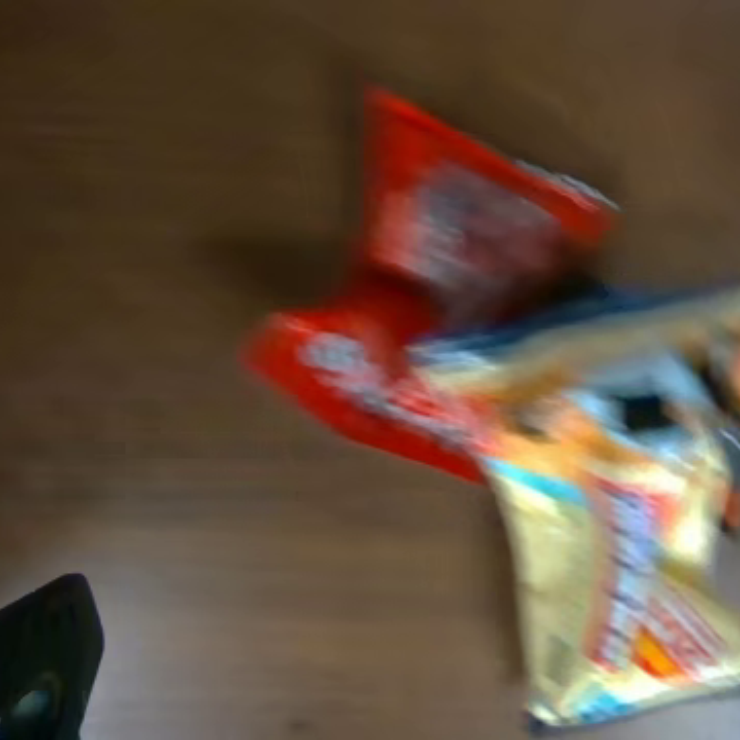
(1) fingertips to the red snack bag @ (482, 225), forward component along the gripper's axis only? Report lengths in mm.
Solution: 225 mm more.
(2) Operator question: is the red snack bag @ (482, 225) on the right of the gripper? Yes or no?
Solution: yes
